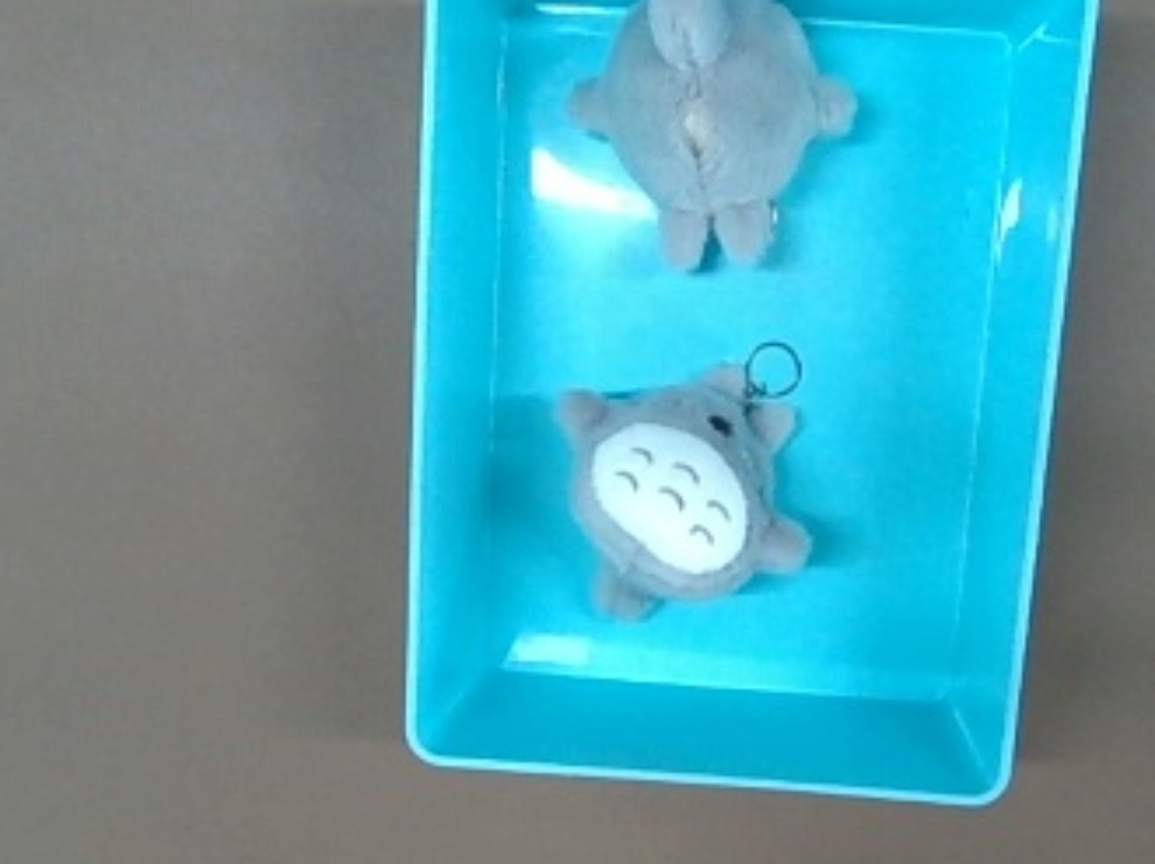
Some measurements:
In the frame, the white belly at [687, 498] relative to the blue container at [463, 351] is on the right.
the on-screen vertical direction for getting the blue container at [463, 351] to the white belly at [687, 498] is down
